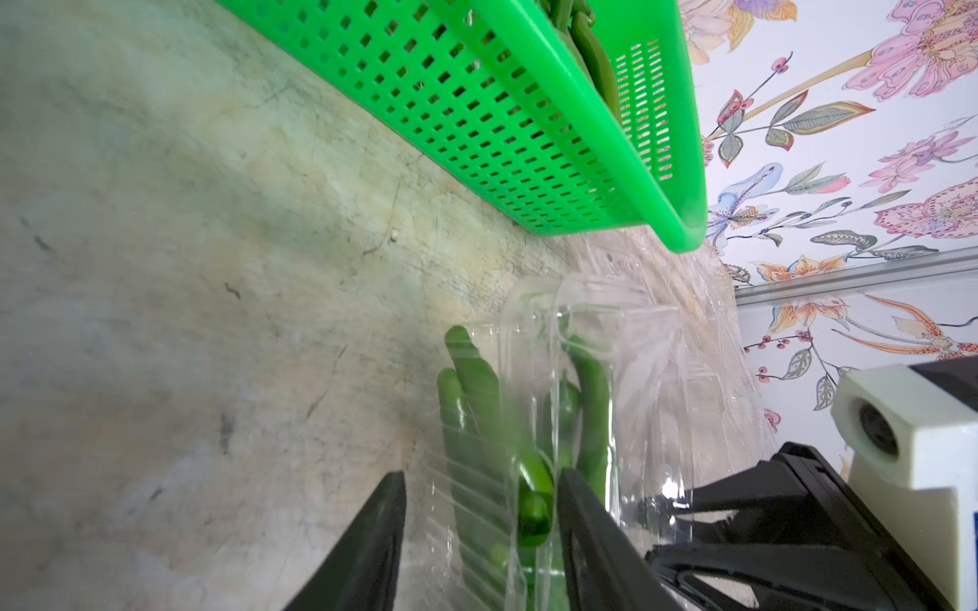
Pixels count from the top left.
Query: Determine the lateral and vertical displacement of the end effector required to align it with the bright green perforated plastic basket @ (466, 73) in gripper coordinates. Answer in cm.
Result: left 0.6 centimeters; up 10.0 centimeters
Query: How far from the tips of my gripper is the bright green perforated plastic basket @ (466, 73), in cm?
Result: 13.1 centimeters
